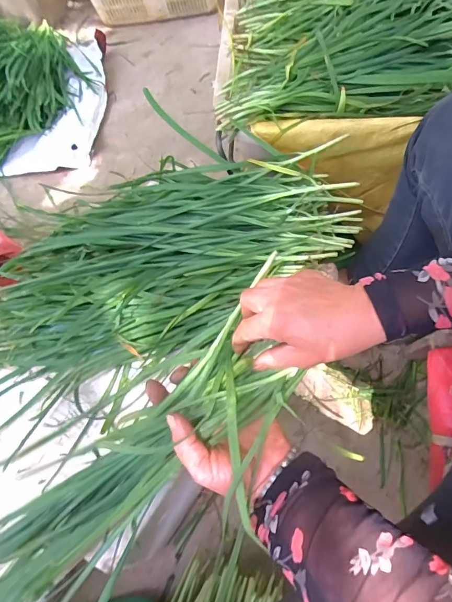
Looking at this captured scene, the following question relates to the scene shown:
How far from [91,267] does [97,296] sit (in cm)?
4.8

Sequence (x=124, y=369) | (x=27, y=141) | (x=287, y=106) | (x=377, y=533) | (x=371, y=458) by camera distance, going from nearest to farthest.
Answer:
(x=377, y=533) < (x=287, y=106) < (x=124, y=369) < (x=371, y=458) < (x=27, y=141)

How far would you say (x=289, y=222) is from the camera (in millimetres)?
498

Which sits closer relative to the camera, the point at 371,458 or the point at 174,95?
the point at 371,458

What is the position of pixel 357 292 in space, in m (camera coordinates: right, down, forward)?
(0.112, -0.009, 0.317)

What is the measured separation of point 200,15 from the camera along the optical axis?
1.213 m

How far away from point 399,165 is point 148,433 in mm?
491

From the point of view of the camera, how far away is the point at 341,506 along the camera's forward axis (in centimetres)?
31.7

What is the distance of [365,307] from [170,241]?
1.008 feet

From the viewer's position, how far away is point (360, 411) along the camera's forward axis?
0.690 metres

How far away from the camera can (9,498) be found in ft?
1.738

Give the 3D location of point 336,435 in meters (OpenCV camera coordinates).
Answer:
(0.200, 0.233, 0.690)

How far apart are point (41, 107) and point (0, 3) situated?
16.84 inches

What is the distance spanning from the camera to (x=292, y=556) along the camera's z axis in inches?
12.60

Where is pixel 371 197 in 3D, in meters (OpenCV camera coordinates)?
(0.258, -0.183, 0.639)

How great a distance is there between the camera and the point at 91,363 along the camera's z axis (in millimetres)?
556

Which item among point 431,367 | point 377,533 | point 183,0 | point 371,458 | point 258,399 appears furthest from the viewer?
point 183,0

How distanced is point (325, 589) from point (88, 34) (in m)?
1.490

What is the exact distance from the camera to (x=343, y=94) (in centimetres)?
47.6

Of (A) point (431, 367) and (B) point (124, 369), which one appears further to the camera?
(B) point (124, 369)

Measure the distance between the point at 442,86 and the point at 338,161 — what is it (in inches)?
6.63

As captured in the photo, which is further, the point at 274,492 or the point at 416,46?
the point at 416,46

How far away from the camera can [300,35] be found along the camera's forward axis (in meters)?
0.562
